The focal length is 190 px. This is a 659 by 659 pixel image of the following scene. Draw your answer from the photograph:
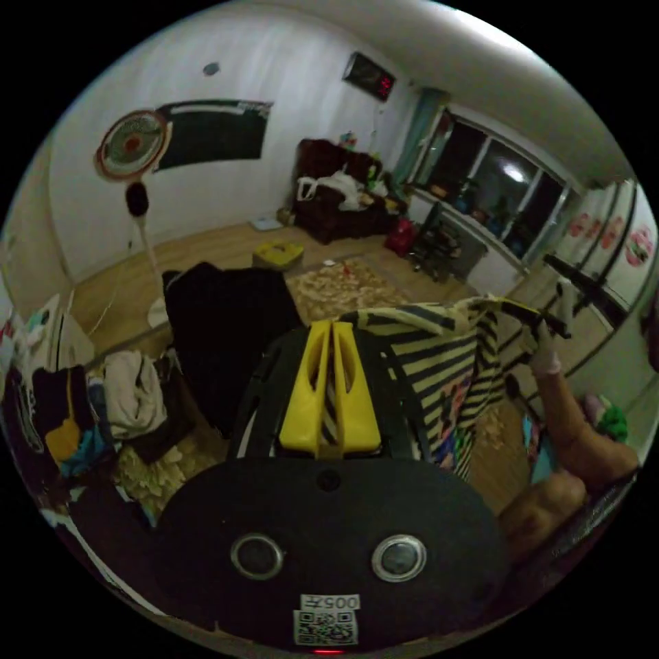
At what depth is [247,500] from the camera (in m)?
0.04

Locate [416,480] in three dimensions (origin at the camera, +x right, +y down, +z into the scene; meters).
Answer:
(0.025, 0.043, 0.045)

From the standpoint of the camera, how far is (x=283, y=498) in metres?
0.04

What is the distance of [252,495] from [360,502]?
31 millimetres

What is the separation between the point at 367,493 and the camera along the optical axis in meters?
0.04

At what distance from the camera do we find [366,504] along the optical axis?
0.04 metres

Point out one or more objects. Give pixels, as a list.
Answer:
- black garment [222,322]
- yellow striped short sleeve shirt [438,364]
- window [500,175]

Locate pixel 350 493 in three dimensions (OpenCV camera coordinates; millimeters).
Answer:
(5, 44, 44)

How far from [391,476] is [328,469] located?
0.02 m

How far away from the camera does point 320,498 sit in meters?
0.04

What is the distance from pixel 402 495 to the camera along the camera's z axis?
4.2cm

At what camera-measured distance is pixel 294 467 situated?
49 mm

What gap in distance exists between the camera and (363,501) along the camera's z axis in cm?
4.2
